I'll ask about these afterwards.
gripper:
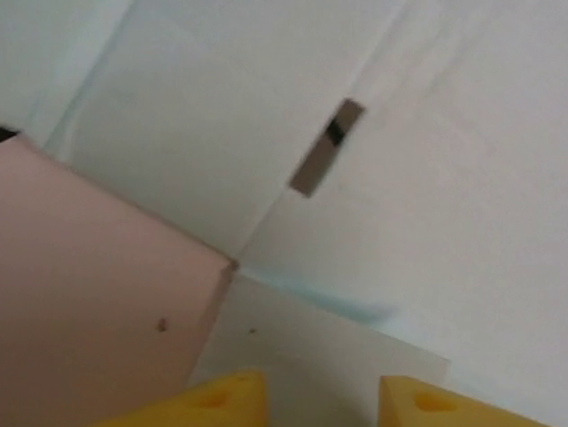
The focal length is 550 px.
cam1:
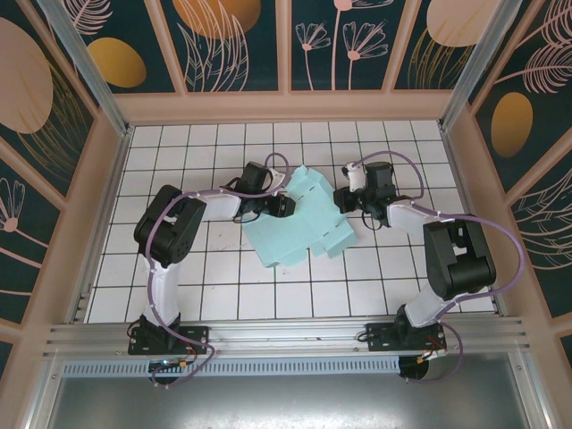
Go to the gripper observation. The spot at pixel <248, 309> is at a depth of 10.3 cm.
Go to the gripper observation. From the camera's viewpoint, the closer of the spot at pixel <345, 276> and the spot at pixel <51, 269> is the spot at pixel <51, 269>.
